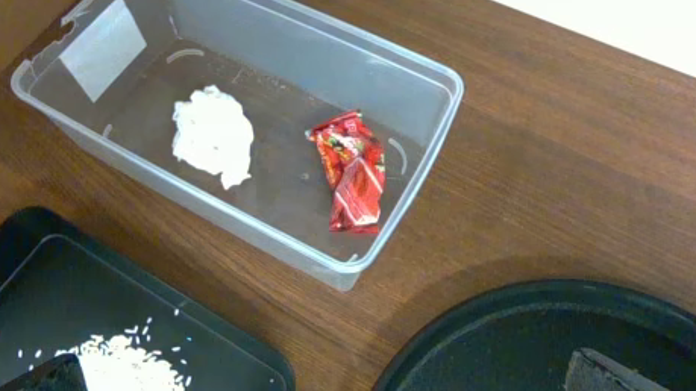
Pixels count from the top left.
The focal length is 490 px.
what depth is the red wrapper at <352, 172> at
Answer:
0.418 m
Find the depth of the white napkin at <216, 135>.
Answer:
0.429 m
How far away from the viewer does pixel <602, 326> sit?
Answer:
0.395 m
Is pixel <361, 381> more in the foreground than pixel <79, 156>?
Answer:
yes
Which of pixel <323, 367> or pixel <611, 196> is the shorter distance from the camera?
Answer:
pixel <323, 367>
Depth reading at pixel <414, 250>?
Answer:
0.425 m
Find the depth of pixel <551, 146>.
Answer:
0.477 m
